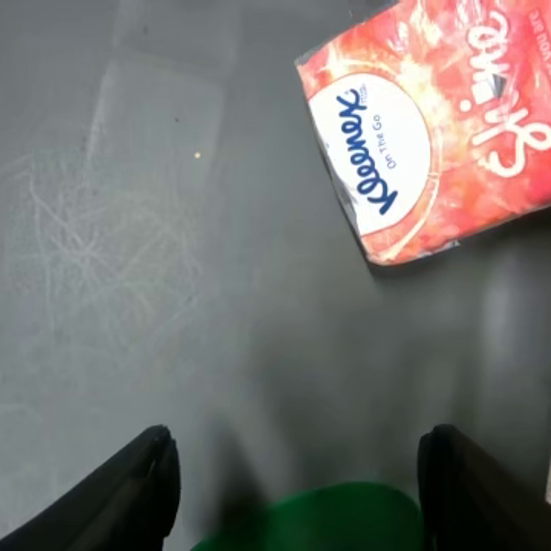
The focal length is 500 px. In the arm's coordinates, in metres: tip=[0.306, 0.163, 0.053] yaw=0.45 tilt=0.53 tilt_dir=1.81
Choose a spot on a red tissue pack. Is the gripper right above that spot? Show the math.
Red tissue pack: at (516, 124)
Where the gripper would land: (281, 412)
Offset right in the picture ≈ 0.044 m
Offset up in the picture ≈ 0.066 m
Picture right, in the arm's axes = (cos(yaw), sin(yaw)) = (cos(0.45), sin(0.45)) = (0.900, 0.435)
Picture up, in the arm's axes = (-sin(yaw), cos(yaw)) = (-0.435, 0.900)
Move = offset right × picture right + offset up × picture up = 0.044 × (0.900, 0.435) + 0.066 × (-0.435, 0.900) = (0.011, 0.079) m
Goal = tip + move = (0.306, 0.163) + (0.011, 0.079) = (0.317, 0.242) m
Length of the move = √(0.011² + 0.079²) = 0.080 m
Lined up (within 0.02 m)? 0.080 ≥ 0.02, so no
